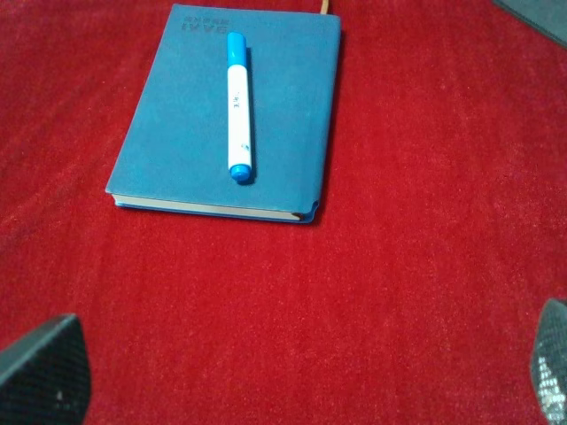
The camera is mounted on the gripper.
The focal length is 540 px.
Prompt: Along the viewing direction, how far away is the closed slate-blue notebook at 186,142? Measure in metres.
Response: The camera is 0.404 metres from the closed slate-blue notebook at 186,142.

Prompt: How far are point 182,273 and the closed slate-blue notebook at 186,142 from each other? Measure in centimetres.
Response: Straight line: 10.1 centimetres.

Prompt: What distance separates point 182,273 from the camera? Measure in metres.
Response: Maybe 0.365 metres.

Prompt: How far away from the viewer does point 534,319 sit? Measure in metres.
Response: 0.342 metres from the camera.

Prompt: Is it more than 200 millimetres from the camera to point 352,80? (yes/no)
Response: Yes

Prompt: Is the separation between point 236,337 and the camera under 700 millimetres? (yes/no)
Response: Yes

